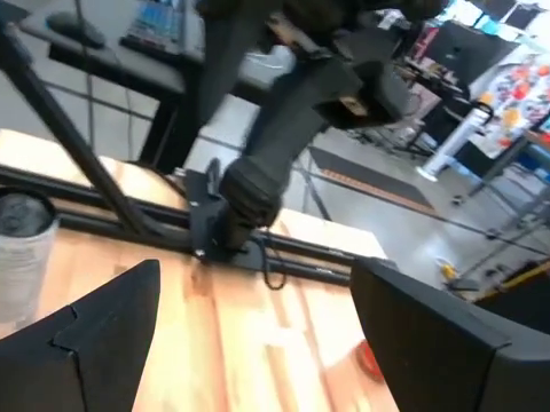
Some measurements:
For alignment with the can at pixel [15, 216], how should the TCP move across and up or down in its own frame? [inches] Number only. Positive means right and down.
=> [-6.5, 1.8]
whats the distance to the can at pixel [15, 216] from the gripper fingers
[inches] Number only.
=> 9.1
